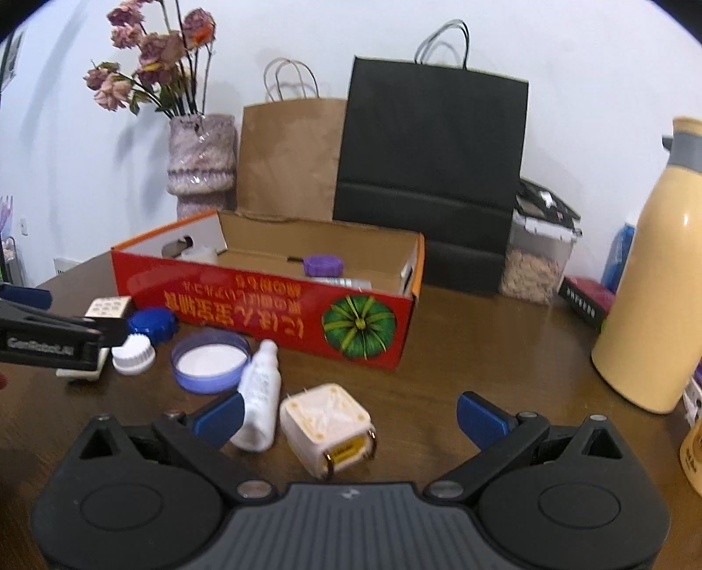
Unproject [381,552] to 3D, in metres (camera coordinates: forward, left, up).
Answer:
(0.041, -0.005, -0.036)

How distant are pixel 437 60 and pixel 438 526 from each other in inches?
23.98

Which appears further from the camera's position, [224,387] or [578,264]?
[578,264]

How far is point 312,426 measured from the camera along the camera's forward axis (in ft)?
0.55

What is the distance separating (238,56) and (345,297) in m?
0.60

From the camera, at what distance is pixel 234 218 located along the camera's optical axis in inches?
19.08

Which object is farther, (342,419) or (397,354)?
(397,354)

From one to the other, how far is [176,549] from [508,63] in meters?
0.65

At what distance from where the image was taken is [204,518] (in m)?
0.04

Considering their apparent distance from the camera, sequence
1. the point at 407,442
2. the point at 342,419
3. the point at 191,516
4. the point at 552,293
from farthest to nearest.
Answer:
the point at 552,293, the point at 407,442, the point at 342,419, the point at 191,516

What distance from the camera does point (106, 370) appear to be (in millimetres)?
223

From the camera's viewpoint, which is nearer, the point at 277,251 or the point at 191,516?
the point at 191,516

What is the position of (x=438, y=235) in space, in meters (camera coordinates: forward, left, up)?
(0.438, -0.122, 0.116)

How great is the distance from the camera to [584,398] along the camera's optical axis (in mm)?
254

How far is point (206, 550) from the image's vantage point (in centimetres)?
3.7

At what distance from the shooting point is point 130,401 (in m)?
0.20

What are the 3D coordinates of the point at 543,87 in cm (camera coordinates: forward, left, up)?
(38.0, -32.7, 39.3)

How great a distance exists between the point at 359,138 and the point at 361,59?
0.427ft

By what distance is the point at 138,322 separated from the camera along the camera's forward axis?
0.872ft

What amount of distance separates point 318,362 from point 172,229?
0.29 meters

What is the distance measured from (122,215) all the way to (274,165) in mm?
552

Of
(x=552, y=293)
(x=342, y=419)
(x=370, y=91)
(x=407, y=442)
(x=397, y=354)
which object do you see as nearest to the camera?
(x=342, y=419)

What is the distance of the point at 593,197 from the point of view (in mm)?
438
